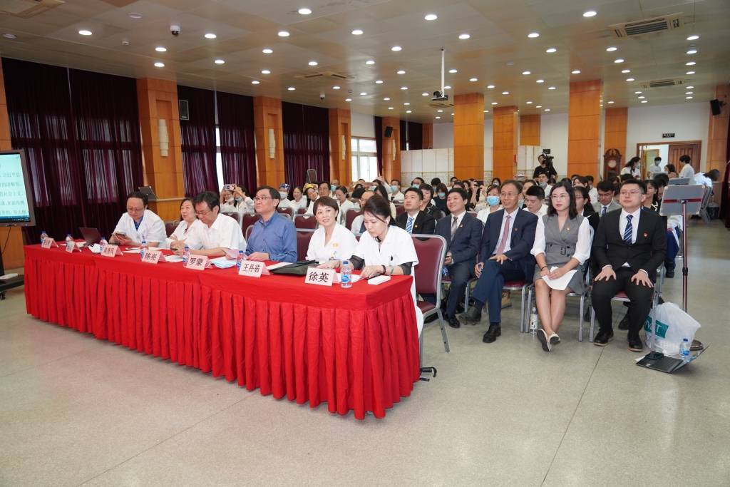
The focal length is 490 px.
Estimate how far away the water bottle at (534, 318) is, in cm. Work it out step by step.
Edge pixels: (534, 306), (533, 333)
Real size ≈ 24.4 cm
Size in pixels = √((534 - 533)² + (333 - 306)²) = 27 px
Depth = focal length × real size / size in pixels = 490 × 24.4 / 27 = 442.8 cm
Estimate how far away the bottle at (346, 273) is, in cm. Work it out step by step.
Edge pixels: (345, 260), (346, 288)
Real size ≈ 17.6 cm
Size in pixels = √((346 - 345)² + (288 - 260)²) = 28 px
Depth = focal length × real size / size in pixels = 490 × 17.6 / 28 = 308.0 cm
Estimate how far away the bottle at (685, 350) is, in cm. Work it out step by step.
Edge pixels: (685, 337), (683, 362)
Real size ≈ 18.1 cm
Size in pixels = √((685 - 683)² + (362 - 337)²) = 25 px
Depth = focal length × real size / size in pixels = 490 × 18.1 / 25 = 354.8 cm
